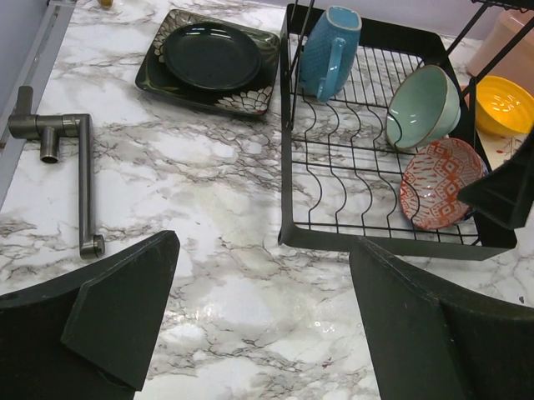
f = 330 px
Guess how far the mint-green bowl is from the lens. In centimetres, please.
Roughly 47.4 centimeters from the viewpoint.

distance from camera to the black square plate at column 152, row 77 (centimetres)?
Looks like 47.1 centimeters.

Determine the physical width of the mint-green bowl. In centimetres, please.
11.6 centimeters, roughly.

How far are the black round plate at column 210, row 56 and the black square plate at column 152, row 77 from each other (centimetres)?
Just about 9.8 centimeters.

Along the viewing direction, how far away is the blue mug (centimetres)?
About 43.8 centimeters from the camera.

